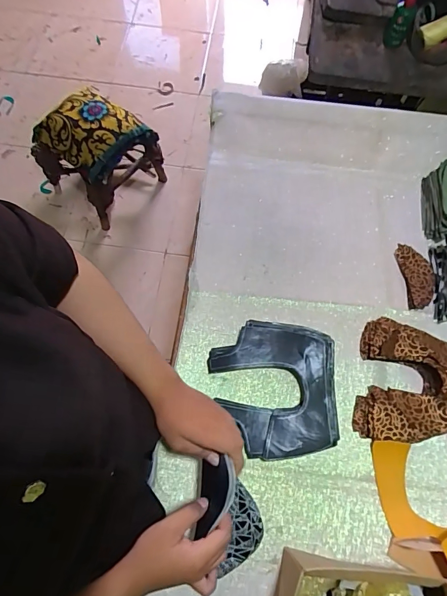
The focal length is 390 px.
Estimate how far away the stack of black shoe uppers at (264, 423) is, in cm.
56.8
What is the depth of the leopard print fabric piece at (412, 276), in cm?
63.9
